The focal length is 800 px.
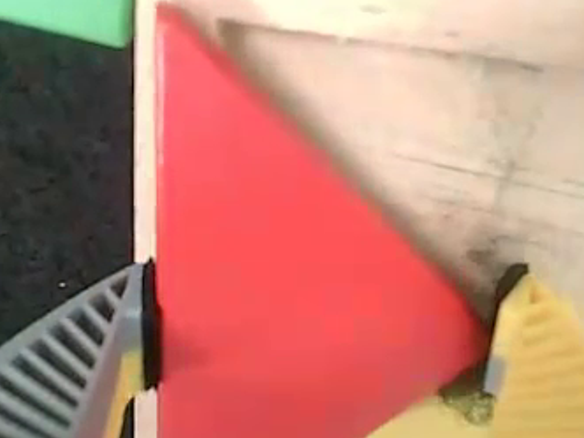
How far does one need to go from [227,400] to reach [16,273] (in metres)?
0.045

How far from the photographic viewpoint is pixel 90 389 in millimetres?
96

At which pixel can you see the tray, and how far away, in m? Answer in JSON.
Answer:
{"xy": [565, 160], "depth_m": 0.112}

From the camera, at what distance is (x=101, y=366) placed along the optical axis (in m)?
0.099

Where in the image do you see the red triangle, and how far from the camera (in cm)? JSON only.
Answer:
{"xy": [284, 336], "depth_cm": 11.7}

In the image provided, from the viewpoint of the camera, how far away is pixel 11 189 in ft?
0.409

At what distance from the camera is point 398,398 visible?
0.410ft

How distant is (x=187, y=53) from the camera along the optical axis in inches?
3.79

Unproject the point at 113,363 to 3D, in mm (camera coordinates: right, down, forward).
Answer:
(-23, 19, 103)

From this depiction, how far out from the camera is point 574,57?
99 millimetres

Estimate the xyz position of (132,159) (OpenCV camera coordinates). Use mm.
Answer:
(-24, -9, 121)

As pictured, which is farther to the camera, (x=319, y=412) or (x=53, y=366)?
(x=319, y=412)

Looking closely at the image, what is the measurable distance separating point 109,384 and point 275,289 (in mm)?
26

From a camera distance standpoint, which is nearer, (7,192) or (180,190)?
(180,190)

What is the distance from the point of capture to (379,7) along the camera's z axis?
0.320 feet

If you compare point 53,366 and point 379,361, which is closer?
point 53,366

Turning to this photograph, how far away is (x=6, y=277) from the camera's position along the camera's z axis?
0.452 feet

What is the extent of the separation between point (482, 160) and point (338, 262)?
0.024 metres
